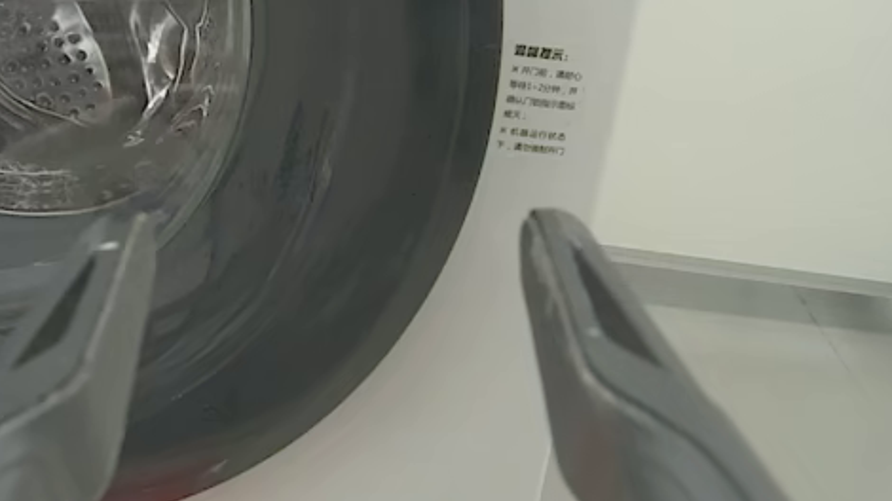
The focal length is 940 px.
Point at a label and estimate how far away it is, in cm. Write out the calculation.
Location: (541, 80)
Edge pixels: (532, 153), (548, 44)
Size in the image = √((548 - 532)² + (153 - 44)²) = 110 px
Physical size ≈ 4.6 cm
Distance from the camera = focal length · physical size / size in the image = 940 · 4.6 / 110 = 39.3 cm
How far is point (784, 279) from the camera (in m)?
1.099
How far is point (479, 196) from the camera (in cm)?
40.9
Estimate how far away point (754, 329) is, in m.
1.157
